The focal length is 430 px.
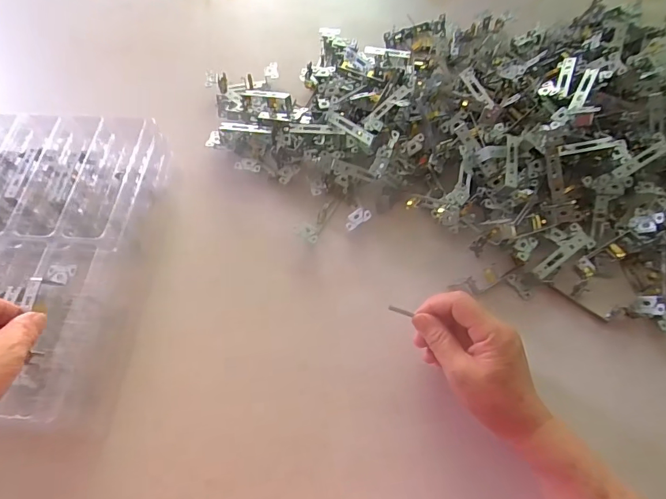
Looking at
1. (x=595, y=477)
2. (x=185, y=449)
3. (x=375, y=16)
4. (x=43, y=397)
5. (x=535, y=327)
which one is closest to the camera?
(x=595, y=477)

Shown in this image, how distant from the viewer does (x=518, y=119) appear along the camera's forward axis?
519 mm

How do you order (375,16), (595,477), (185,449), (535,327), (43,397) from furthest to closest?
(375,16) > (535,327) > (185,449) > (43,397) > (595,477)

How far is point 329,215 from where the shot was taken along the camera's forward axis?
52.5cm

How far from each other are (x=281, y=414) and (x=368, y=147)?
31.3 cm

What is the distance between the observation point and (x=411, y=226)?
0.521 metres

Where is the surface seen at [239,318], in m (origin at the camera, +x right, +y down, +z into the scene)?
(-0.104, 0.076, 0.472)

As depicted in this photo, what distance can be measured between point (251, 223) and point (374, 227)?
0.149 meters

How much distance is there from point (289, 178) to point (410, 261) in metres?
0.182

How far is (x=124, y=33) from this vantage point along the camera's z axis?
2.342 feet

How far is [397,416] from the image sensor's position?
428mm

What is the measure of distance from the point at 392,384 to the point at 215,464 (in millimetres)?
190

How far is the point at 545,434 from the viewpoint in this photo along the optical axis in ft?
1.164

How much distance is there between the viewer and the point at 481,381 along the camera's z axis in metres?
0.360

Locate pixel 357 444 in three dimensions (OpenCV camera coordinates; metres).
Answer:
(0.024, 0.191, 0.422)

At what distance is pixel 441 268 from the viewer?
49.7 centimetres

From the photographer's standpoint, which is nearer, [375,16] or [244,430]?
[244,430]

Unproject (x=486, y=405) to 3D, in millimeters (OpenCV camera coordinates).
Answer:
(128, 131, 363)

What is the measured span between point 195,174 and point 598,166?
0.500 metres

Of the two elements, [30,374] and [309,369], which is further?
[309,369]

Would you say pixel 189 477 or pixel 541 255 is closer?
pixel 189 477

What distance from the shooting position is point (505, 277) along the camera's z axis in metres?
0.477

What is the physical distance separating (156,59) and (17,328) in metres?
0.528
